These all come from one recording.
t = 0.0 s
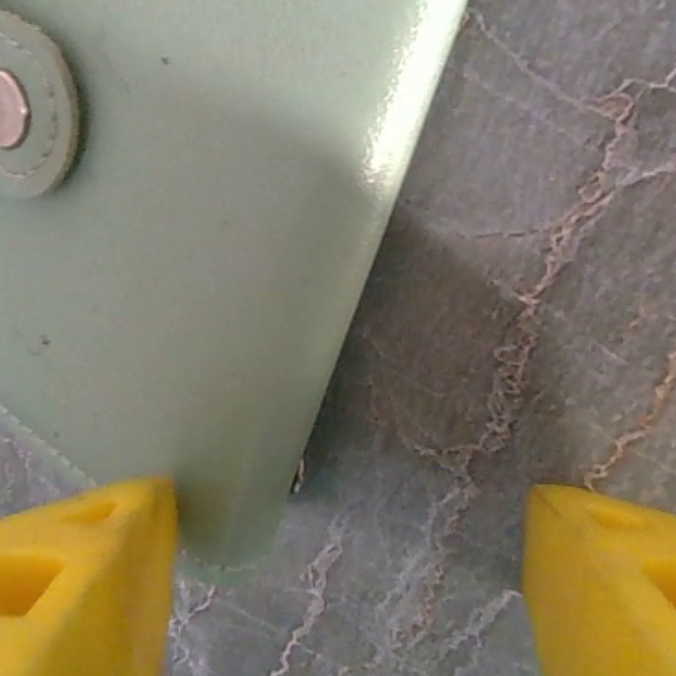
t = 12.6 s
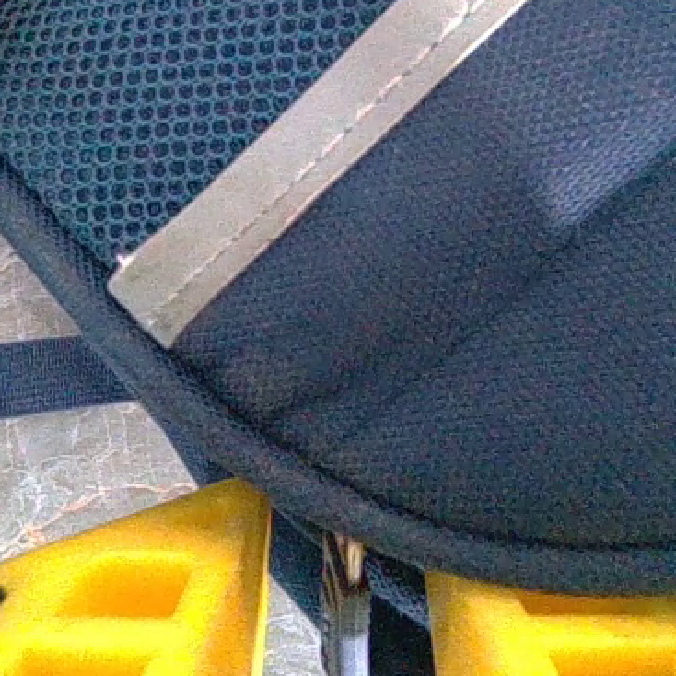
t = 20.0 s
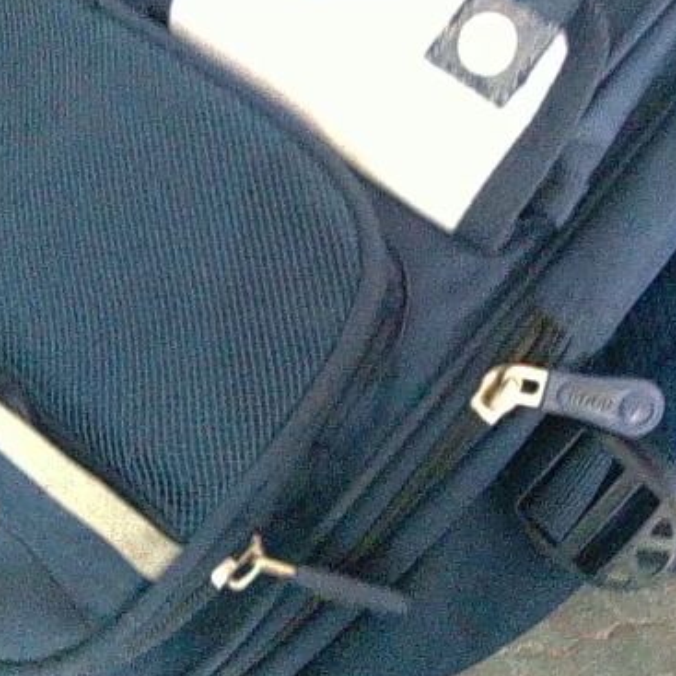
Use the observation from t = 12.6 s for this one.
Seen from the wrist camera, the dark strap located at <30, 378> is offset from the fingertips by 4.7 inches left.
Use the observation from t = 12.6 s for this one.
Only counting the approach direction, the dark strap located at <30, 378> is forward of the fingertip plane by 5.8 inches.
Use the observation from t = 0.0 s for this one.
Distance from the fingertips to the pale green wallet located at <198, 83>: 2.3 inches.
